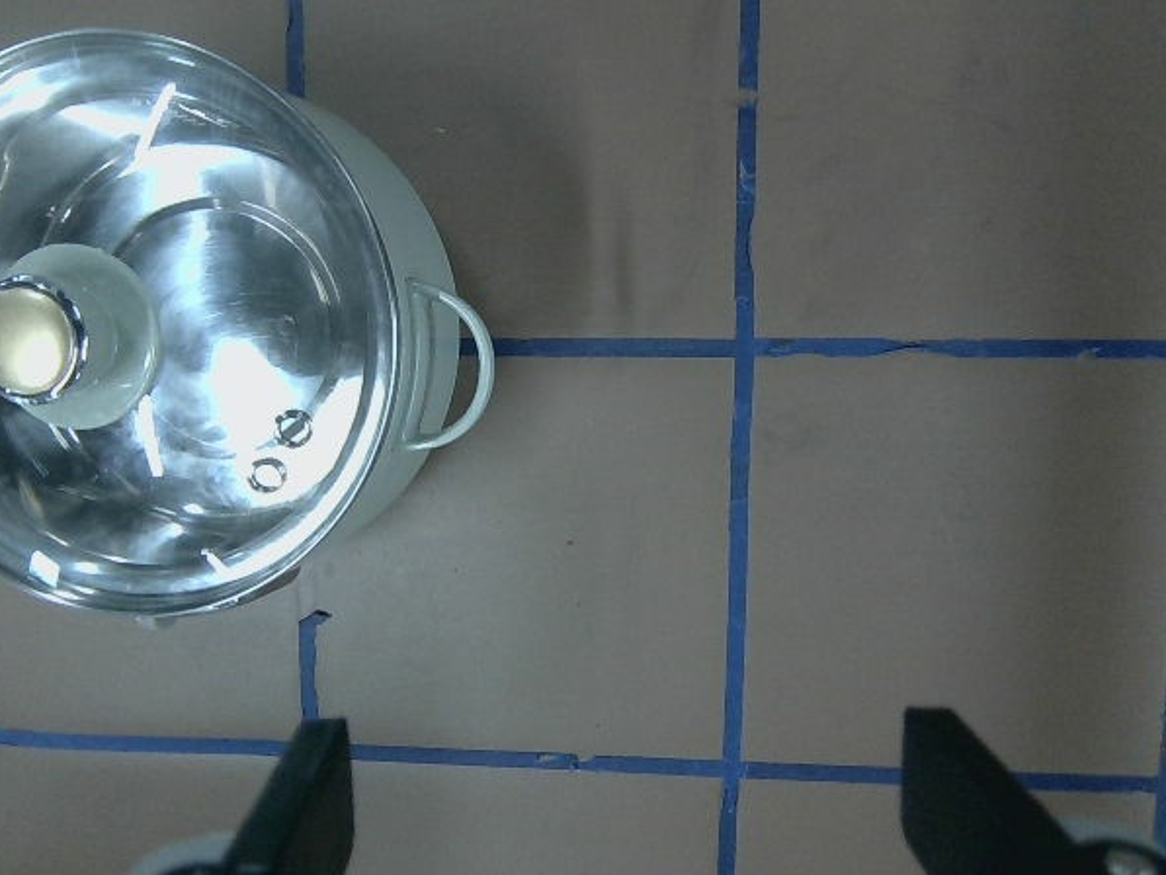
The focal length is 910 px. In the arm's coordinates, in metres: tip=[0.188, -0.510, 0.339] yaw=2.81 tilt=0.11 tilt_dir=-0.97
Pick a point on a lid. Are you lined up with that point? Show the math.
Lid: pixel (129, 147)
Going straight down, the gripper lands at: (630, 480)
Gap right in the picture ≈ -0.238 m
Gap up in the picture ≈ 0.175 m
Picture right, in the arm's axes = (cos(yaw), sin(yaw)) = (cos(2.81), sin(2.81)) = (-0.946, 0.326)
Picture up, in the arm's axes = (-sin(yaw), cos(yaw)) = (-0.326, -0.946)
Move = gap right * picture right + gap up * picture up = -0.238 * (-0.946, 0.326) + 0.175 * (-0.326, -0.946) = (0.168, -0.243) m
Target = tip + move = (0.188, -0.510) + (0.168, -0.243) = (0.356, -0.753) m
Distance to move = sqrt(0.168^2 + (-0.243)^2) = 0.295 m
Lined up (within 0.02 m)? 0.295 >= 0.02, so no
